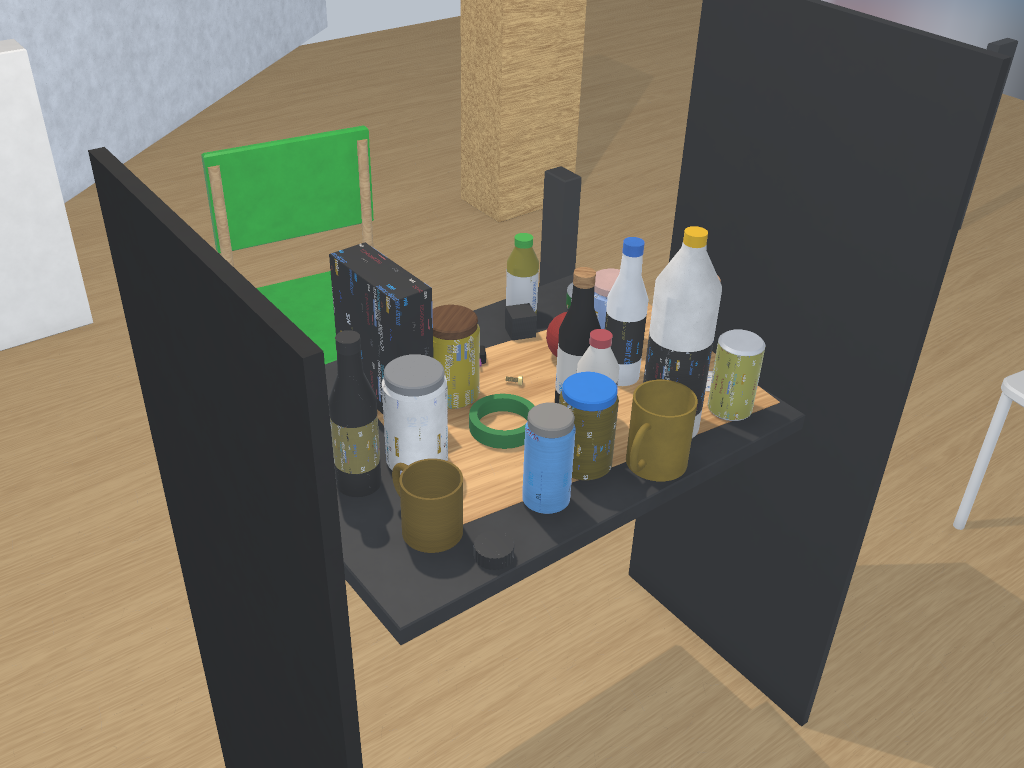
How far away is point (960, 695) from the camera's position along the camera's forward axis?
2267 mm

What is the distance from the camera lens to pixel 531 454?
128.7 centimetres

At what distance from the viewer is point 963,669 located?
2.325 metres

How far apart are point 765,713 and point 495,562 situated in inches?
48.05

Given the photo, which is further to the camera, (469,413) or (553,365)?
(553,365)

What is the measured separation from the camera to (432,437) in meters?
1.352

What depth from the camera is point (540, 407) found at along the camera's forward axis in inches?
50.84

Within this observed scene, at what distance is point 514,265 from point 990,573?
64.46 inches

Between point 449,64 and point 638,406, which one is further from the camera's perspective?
point 449,64

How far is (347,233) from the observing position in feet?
13.029

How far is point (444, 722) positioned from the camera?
2174mm

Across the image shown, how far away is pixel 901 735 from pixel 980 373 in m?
1.522

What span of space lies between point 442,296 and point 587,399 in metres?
2.330

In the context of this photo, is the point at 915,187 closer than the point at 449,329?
No

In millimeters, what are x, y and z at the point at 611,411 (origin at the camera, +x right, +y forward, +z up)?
(129, 1335, -36)

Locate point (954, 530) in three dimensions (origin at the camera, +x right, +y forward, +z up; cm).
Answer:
(115.6, 269.8, -38.3)

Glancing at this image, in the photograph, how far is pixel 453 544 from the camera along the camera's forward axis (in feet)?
4.216
